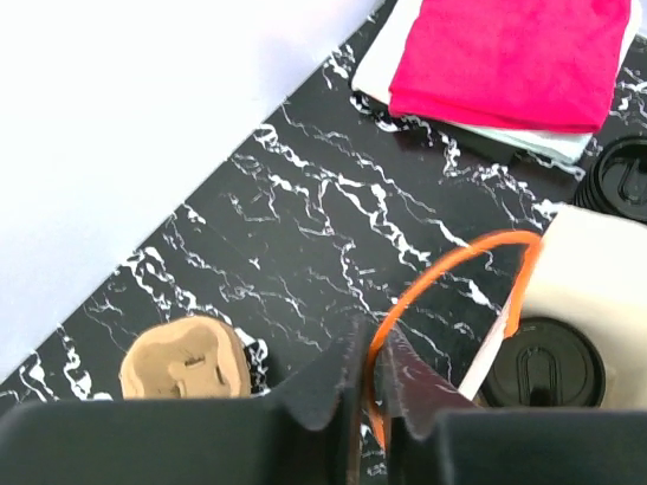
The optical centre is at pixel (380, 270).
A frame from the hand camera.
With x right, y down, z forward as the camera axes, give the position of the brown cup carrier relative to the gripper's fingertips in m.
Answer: [-0.188, 0.067, 0.302]
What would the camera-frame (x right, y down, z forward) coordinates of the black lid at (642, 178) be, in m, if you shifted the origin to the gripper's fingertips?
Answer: [0.248, -0.106, 0.279]
